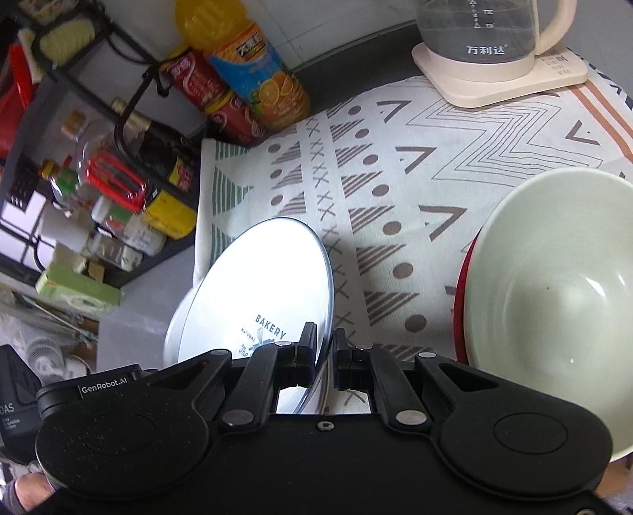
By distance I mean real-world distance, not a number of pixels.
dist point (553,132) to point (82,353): 126 cm.
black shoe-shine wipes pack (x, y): Black shoe-shine wipes pack not found.
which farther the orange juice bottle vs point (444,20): The orange juice bottle.
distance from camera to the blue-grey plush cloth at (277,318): Blue-grey plush cloth not found.
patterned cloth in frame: Yes.
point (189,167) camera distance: 35 cm.
